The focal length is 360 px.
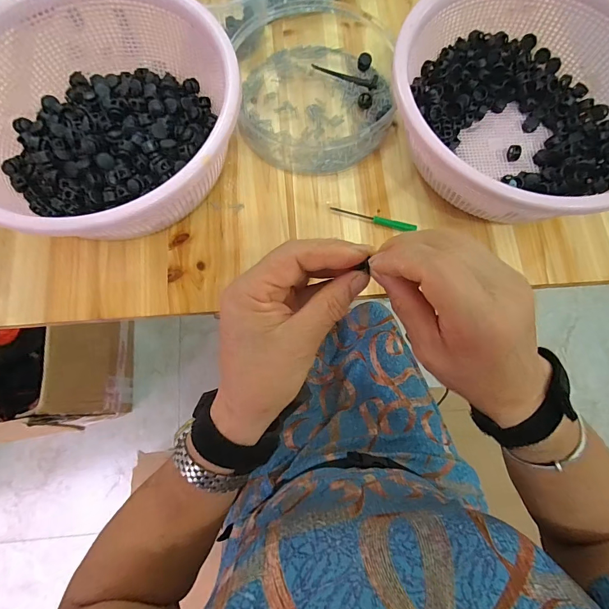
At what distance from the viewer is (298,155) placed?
43.2cm

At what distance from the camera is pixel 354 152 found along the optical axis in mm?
426

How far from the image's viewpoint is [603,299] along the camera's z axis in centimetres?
119.1

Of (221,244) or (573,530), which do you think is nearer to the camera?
(573,530)

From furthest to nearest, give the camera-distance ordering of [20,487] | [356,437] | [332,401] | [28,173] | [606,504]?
[20,487] > [332,401] > [356,437] > [28,173] > [606,504]

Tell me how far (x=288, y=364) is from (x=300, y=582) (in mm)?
119

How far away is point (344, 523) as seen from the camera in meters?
0.241

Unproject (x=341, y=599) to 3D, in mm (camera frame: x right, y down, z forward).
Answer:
(20, 156, 188)

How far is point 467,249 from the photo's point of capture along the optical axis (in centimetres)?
18.1

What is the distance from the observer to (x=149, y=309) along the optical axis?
15.37 inches

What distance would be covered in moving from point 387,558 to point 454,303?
164mm

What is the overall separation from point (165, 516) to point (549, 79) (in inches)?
23.56

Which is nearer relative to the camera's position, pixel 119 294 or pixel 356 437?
pixel 119 294

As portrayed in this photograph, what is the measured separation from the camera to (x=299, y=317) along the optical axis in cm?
21.5

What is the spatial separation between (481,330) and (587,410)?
1244 mm

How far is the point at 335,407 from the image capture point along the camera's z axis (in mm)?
609

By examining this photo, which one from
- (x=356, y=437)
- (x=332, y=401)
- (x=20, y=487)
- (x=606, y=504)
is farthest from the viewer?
(x=20, y=487)

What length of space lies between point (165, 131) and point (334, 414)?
0.451 meters

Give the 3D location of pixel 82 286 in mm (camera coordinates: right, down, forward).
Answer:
(-238, -19, 403)

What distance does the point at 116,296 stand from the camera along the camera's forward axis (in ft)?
1.296

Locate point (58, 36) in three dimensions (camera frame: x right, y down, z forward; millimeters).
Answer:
(-316, -345, 491)

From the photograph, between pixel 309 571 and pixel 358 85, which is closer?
pixel 309 571

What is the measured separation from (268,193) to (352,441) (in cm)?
35.6
